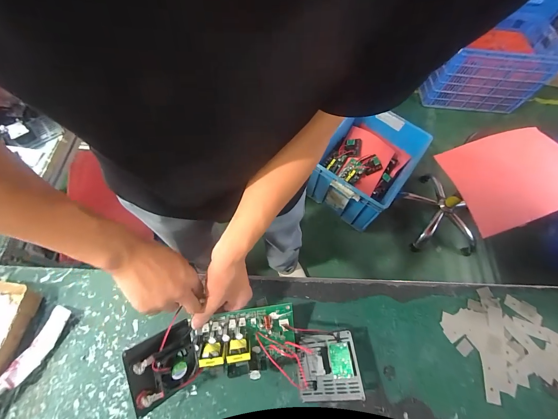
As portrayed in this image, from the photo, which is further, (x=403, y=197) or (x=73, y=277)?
(x=403, y=197)

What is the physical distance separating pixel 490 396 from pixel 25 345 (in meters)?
0.723

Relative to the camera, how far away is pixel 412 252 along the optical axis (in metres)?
1.218

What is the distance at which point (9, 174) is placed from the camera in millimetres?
243

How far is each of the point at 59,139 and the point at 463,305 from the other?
89.7 centimetres

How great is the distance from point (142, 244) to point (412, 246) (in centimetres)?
122.8

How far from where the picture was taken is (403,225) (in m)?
1.290

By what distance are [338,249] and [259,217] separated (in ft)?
3.145

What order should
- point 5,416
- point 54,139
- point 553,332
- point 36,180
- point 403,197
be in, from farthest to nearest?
point 403,197, point 54,139, point 553,332, point 5,416, point 36,180

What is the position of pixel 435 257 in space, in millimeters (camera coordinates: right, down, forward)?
(739, 229, 1199)

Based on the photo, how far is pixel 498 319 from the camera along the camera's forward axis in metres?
0.441

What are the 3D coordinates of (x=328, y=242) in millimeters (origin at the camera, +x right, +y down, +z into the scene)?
(239, 157, 1219)

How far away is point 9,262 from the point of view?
470 millimetres

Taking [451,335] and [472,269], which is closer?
[451,335]

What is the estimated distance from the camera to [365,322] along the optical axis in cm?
44.6

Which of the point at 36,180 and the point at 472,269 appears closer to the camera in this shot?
the point at 36,180

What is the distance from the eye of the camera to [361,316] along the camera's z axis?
17.69 inches

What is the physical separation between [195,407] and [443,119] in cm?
205.5

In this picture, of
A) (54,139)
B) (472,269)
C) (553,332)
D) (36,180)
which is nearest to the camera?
(36,180)

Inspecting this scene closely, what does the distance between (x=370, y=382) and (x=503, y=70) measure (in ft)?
6.325

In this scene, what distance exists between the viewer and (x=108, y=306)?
17.14 inches

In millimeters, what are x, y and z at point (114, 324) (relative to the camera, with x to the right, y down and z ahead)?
(-274, 190, 424)

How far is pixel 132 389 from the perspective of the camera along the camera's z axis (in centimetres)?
32.6
